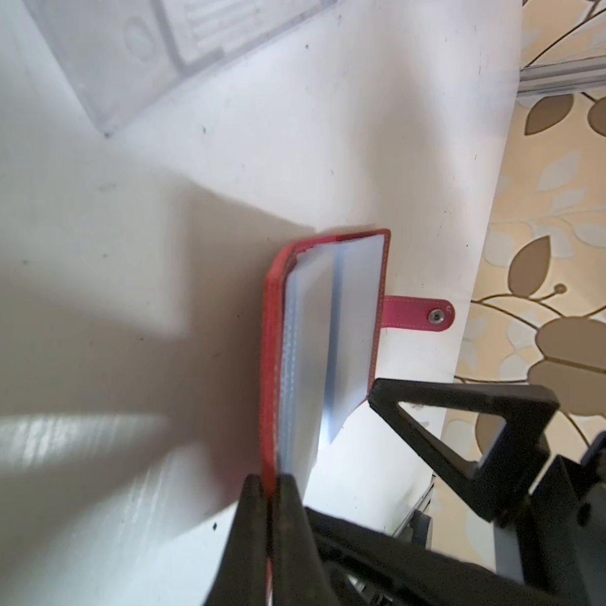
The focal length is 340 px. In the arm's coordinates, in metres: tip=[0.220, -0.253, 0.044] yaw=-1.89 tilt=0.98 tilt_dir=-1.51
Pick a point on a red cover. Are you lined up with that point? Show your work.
Red cover: at (272, 367)
Going straight down, the gripper lands at: (197, 454)
Error right in the image ≈ 0.008 m
Error up in the image ≈ 0.032 m
Image right, in the arm's axes = (cos(yaw), sin(yaw)) = (cos(-1.89), sin(-1.89)) = (-0.314, -0.949)
Image up, in the arm's axes = (-sin(yaw), cos(yaw)) = (0.949, -0.314)
Move = error right * image right + error up * image up = 0.008 * (-0.314, -0.949) + 0.032 * (0.949, -0.314) = (0.028, -0.018) m
New position = tip + move = (0.220, -0.253) + (0.028, -0.018) = (0.248, -0.271) m
Distance to move = sqrt(0.028^2 + (-0.018)^2) = 0.033 m
Lined up (within 0.02 m)? 0.033 >= 0.02, so no
